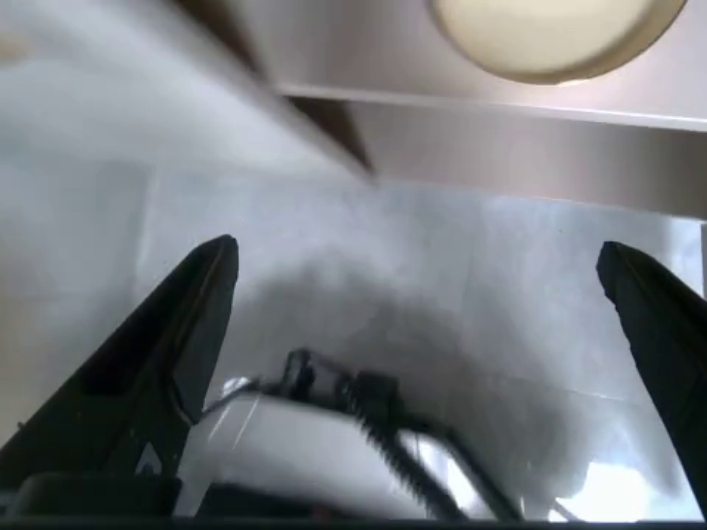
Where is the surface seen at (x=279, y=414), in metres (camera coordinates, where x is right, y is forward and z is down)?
(-0.082, 0.552, 0.169)

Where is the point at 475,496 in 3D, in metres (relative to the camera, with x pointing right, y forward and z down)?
(0.125, 0.484, 0.237)

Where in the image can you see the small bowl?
(558, 33)

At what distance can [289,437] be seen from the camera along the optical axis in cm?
55.4

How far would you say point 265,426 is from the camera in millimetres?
561

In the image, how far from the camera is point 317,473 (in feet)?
1.798

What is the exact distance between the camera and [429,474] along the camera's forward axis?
0.483 m

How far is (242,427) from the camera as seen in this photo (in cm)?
57.3

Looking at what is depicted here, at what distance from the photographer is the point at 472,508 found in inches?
19.06

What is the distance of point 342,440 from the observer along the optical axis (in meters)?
0.527

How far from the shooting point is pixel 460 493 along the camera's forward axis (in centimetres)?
48.4
